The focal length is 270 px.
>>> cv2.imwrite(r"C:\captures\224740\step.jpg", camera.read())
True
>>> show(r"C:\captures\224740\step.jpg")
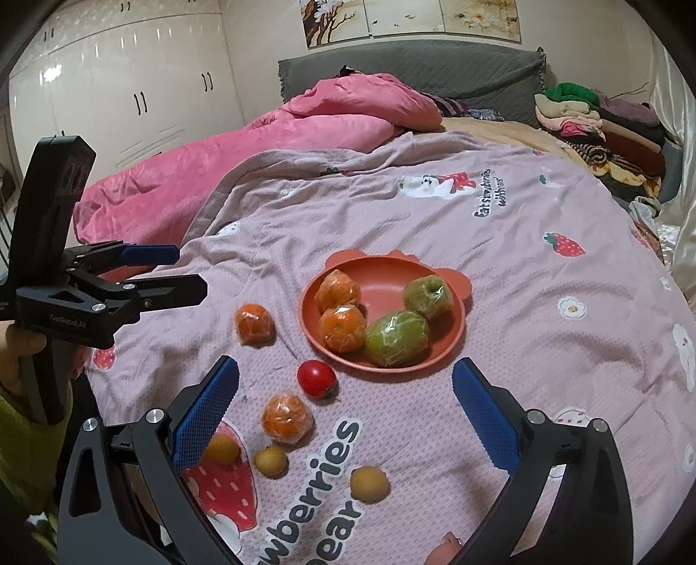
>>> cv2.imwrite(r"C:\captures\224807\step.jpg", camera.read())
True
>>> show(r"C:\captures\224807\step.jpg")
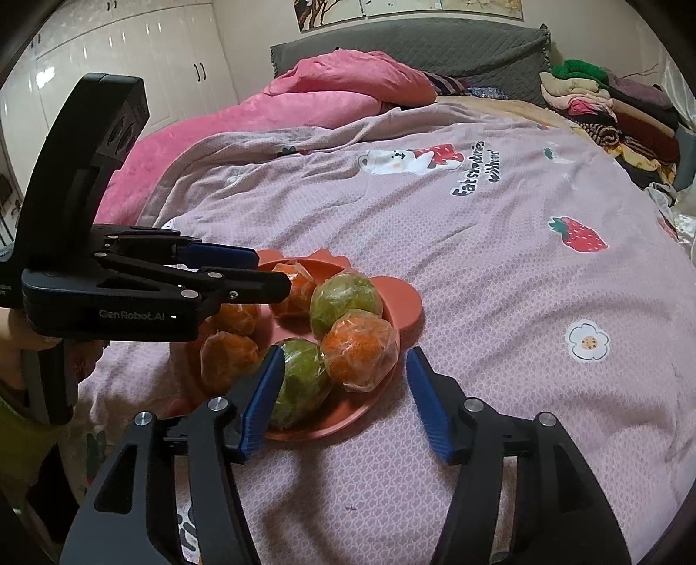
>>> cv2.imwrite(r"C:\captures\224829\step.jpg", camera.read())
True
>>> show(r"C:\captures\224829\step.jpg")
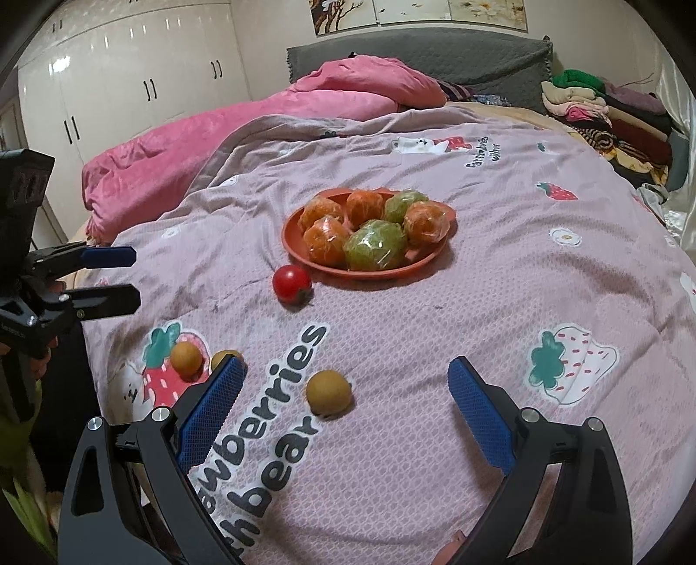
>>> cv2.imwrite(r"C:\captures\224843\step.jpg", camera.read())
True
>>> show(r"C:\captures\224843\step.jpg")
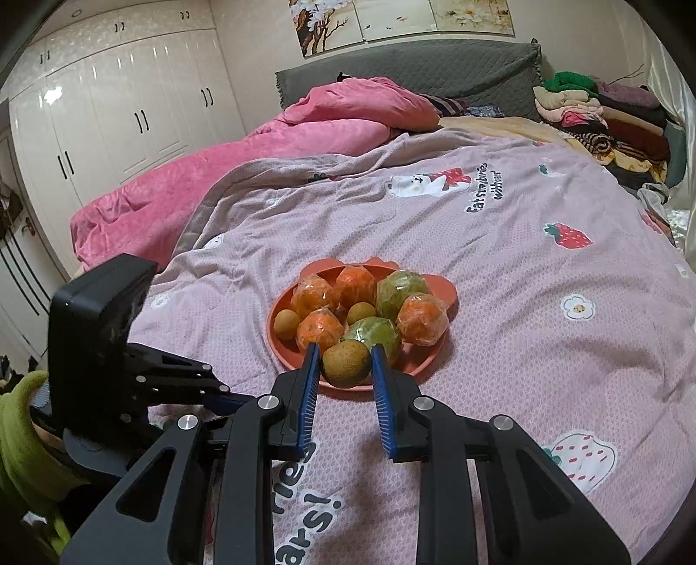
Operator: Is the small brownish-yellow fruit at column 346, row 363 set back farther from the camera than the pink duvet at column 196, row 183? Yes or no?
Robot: No
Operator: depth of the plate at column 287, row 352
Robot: 21.9 centimetres
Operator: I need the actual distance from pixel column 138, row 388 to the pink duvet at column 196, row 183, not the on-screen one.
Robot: 45.2 centimetres
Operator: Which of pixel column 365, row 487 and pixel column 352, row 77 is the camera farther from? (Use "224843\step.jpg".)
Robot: Pixel column 352, row 77
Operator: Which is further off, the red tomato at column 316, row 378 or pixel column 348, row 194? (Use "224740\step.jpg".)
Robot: Pixel column 348, row 194
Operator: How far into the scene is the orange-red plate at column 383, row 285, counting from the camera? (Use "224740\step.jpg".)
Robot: 28.0 centimetres
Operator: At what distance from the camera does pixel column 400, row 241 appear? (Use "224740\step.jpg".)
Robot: 32.4 centimetres
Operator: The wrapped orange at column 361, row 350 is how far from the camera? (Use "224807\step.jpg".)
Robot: 11.9 centimetres
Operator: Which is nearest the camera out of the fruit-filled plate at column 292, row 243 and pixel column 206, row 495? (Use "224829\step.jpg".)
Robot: Pixel column 206, row 495
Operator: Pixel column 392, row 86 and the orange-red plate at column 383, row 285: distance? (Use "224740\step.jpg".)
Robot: 92.5 centimetres
